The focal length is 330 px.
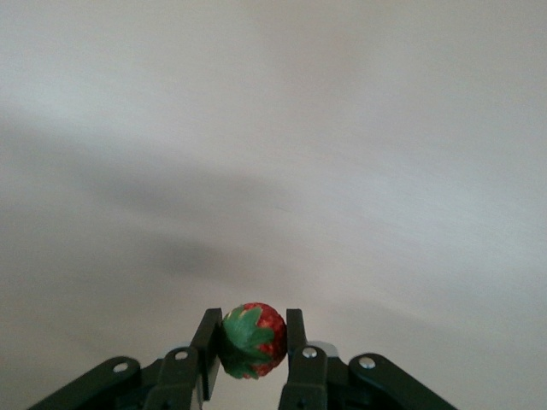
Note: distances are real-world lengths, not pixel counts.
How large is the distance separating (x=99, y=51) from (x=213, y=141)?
12.4 cm

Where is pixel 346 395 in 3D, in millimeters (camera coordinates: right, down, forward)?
(23, 60, 104)

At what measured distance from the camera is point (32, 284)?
11.33 inches

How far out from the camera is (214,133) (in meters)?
0.27

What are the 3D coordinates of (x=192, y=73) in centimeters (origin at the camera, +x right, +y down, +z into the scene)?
(-6.9, -11.0, 27.3)

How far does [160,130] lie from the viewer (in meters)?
0.28

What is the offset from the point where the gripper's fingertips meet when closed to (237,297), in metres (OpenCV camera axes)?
(-0.022, 0.017, 0.114)

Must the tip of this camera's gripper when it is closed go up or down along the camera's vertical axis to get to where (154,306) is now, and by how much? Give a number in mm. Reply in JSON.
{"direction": "down", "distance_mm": 26}

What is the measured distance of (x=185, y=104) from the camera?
0.28 metres

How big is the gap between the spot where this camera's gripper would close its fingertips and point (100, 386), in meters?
0.08

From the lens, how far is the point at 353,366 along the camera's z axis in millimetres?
108

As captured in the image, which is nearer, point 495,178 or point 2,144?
point 495,178

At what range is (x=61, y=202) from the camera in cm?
28.4

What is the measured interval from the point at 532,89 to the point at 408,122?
0.10 m

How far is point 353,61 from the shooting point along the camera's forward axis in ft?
0.87

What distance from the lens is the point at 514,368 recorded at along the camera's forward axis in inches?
10.49

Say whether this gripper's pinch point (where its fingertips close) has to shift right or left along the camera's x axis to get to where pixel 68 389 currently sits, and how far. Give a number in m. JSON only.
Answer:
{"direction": "left", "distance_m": 0.051}

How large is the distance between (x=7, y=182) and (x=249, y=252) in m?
0.22

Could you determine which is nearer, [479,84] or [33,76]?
[479,84]

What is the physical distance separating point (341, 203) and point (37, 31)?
11.67 inches

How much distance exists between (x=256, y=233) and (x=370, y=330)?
12.3 cm

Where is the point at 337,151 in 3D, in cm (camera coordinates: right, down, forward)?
(5.0, -4.4, 26.9)

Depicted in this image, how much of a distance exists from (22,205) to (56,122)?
0.259 feet

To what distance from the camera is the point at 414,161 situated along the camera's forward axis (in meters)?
0.27
